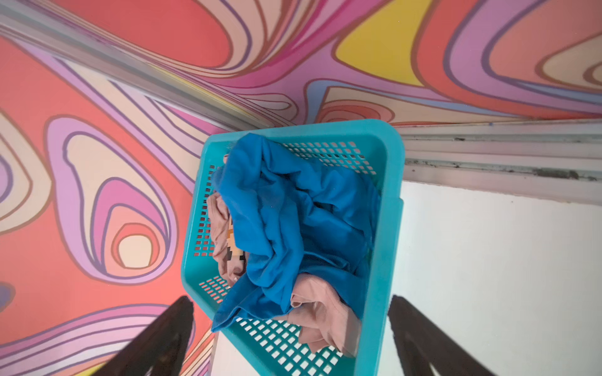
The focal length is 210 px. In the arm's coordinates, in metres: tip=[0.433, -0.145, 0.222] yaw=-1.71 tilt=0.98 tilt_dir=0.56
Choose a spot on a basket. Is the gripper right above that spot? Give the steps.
Basket: pixel (362, 145)
Where the gripper would land: (373, 277)
Offset right in the picture ≈ -0.006 m
Offset up in the picture ≈ 0.111 m
Picture right, in the arm's axes = (cos(yaw), sin(yaw)) = (cos(-1.71), sin(-1.71)) = (-0.139, -0.990)
Picture up, in the arm's axes = (-sin(yaw), cos(yaw)) = (0.990, -0.139)
Move = offset right × picture right + offset up × picture up = -0.006 × (-0.139, -0.990) + 0.111 × (0.990, -0.139) = (0.111, -0.009) m
New position = tip + move = (0.433, -0.145) + (0.111, -0.009) = (0.544, -0.154) m
Distance to move = √(0.111² + (-0.009)²) = 0.111 m
Lined up (within 0.02 m)? 0.111 ≥ 0.02, so no
